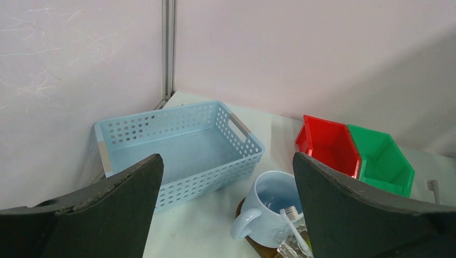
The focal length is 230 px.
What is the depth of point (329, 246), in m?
0.096
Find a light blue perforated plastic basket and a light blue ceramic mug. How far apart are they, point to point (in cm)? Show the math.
Light blue perforated plastic basket: pixel (185, 133), depth: about 60.8 cm
Light blue ceramic mug: pixel (260, 224), depth: about 35.3 cm
Gap in the image plane: about 21.2 cm
Depth gap = 60.8 - 35.3 = 25.5 cm
Distance = sqrt(gap in the image plane^2 + depth gap^2) = sqrt(21.2^2 + 25.5^2) = 33.2 cm
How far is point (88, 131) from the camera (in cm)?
45.5
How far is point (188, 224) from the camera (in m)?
0.417
